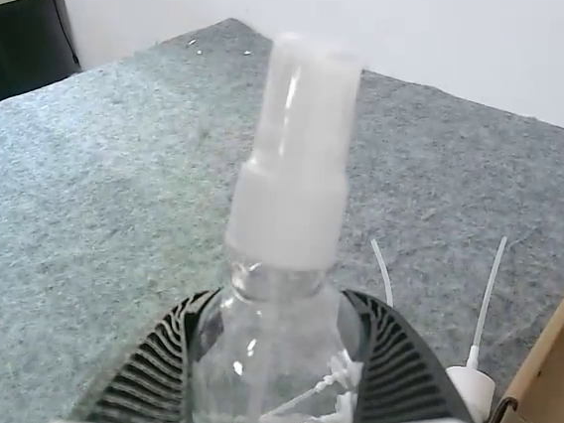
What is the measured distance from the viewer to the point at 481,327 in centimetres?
32.0

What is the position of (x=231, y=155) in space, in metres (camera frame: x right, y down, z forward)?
(-0.053, -0.059, 0.473)

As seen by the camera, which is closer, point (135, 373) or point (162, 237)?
point (135, 373)

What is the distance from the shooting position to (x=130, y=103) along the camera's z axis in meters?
0.566

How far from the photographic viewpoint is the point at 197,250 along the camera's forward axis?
37.5cm

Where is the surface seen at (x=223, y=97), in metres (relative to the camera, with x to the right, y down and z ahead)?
(-0.071, -0.140, 0.553)

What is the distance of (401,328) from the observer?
10.1 cm

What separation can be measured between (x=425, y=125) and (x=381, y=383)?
447mm

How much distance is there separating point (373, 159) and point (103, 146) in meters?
0.296

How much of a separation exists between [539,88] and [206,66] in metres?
0.419

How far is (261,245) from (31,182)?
46.0 centimetres

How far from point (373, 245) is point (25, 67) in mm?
1167

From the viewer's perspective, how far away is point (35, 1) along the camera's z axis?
1100 millimetres

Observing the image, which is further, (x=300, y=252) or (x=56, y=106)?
(x=56, y=106)

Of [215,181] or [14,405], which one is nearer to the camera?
[14,405]

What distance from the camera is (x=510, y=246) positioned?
0.362 metres

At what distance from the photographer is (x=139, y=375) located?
0.089 metres

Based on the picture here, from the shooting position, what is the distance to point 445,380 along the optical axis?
87mm

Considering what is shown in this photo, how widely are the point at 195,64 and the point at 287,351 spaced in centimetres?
58.7

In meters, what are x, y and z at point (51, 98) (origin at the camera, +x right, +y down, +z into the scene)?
(-0.304, -0.149, 0.606)

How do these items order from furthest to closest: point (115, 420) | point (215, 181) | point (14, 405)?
point (215, 181) → point (14, 405) → point (115, 420)

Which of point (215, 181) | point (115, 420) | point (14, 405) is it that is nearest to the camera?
point (115, 420)

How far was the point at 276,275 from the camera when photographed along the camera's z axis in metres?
0.093
